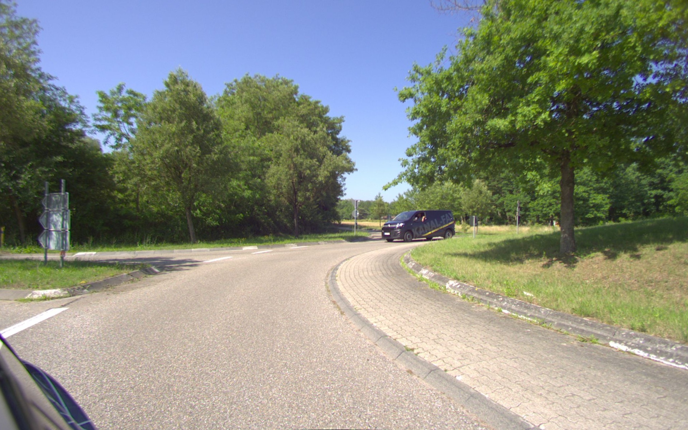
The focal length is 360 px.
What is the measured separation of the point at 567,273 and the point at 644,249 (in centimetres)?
183

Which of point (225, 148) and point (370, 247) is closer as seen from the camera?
point (370, 247)

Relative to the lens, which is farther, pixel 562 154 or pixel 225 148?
pixel 225 148

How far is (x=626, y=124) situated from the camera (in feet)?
24.6

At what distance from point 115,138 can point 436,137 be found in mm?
21578

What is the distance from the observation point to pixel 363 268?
31.8 feet

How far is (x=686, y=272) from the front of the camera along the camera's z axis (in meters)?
6.00

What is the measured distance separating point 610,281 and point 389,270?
447cm

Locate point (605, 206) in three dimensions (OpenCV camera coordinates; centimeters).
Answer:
(3755, -100, 5041)

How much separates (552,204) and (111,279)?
2175 inches

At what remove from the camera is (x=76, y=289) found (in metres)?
7.02

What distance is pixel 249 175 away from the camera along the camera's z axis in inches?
962

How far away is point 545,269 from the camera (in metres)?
7.68

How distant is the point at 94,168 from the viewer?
2093 centimetres

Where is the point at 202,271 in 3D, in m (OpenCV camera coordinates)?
(-3.88, 1.60, 10.16)

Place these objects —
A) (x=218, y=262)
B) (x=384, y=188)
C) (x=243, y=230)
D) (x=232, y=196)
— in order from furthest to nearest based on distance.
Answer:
1. (x=243, y=230)
2. (x=232, y=196)
3. (x=218, y=262)
4. (x=384, y=188)

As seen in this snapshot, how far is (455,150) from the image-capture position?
26.4 feet

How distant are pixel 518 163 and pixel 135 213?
73.6 feet

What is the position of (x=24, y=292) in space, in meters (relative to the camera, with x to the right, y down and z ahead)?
(-5.84, 1.42, 6.66)

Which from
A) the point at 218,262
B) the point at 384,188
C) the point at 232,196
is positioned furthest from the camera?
the point at 232,196

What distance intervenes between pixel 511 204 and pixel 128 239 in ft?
190

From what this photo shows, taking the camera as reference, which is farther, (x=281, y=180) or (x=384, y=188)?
(x=281, y=180)

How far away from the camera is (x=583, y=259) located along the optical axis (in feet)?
25.5
